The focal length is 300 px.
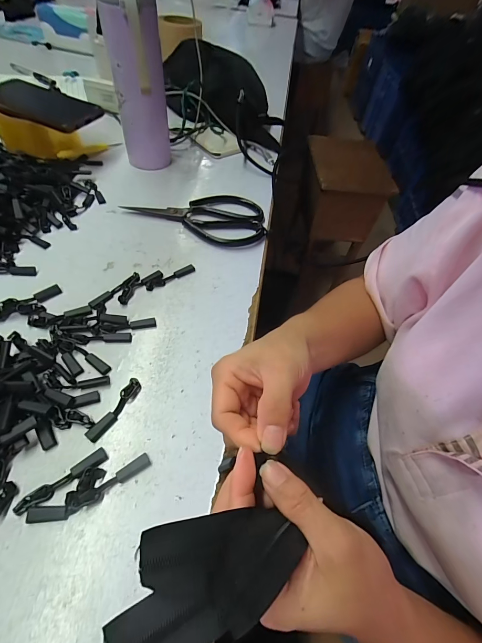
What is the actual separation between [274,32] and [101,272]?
1309 mm

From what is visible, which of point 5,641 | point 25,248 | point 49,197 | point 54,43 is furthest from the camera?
point 54,43

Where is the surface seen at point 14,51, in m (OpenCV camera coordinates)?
(-0.533, -0.635, 0.701)

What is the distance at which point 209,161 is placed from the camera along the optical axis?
479 millimetres

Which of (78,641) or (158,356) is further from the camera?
(158,356)

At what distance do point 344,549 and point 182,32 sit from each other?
0.967 metres

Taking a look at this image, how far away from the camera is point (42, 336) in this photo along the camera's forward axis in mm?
270

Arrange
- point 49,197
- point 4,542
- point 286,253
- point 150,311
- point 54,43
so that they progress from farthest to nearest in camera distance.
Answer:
point 286,253 → point 54,43 → point 49,197 → point 150,311 → point 4,542

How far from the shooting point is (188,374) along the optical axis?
26.6cm

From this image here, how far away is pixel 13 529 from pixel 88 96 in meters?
0.646

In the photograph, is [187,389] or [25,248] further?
[25,248]

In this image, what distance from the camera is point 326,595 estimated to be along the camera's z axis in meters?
0.142

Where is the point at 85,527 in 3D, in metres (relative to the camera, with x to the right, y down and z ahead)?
(-0.102, 0.135, 0.196)

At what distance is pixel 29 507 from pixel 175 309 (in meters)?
0.188

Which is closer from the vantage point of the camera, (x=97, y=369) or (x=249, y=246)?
(x=97, y=369)

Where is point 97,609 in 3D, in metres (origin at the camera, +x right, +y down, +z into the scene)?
(-0.084, 0.169, 0.174)

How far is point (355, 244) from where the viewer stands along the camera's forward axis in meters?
1.138

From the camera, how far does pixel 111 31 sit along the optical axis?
321mm

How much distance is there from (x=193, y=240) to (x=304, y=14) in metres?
1.975

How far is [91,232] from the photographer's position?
358 millimetres

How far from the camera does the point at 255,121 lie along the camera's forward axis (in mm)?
505

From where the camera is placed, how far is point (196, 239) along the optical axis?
36.8 centimetres

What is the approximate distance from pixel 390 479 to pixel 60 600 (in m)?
0.239
